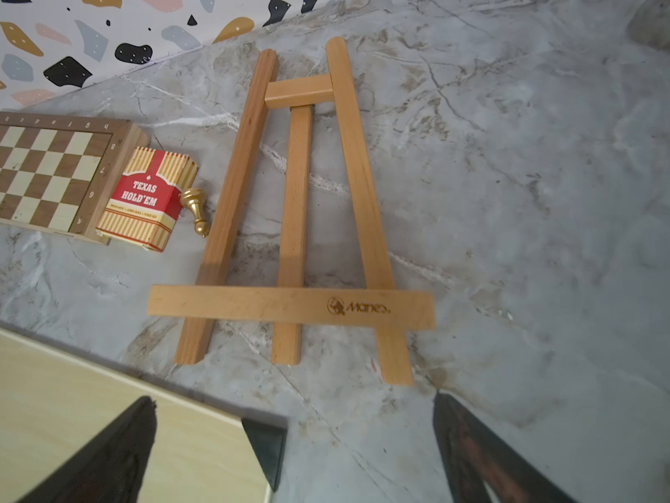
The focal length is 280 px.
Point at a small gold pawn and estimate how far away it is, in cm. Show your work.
Position in the image: (194, 208)
Edge pixels: (192, 188), (196, 232)
Apparent span = √((196 - 192)² + (232 - 188)²) = 44 px
Real span ≈ 3.8 cm
Depth = focal length · real span / apparent span = 280 · 3.8 / 44 = 24.2 cm
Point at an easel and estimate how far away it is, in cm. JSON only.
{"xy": [293, 243], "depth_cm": 22.9}
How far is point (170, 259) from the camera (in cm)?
26.3
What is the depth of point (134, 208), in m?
0.27
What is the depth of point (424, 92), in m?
0.26
